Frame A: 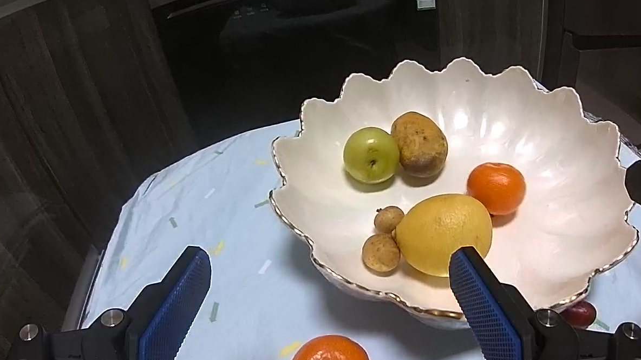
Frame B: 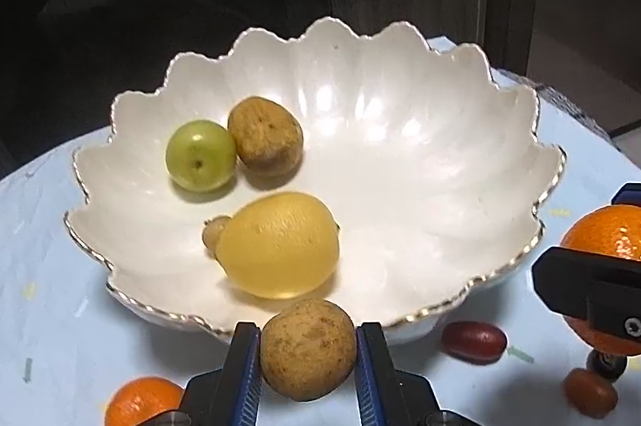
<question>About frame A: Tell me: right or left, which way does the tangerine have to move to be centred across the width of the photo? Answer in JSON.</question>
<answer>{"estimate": "left"}</answer>
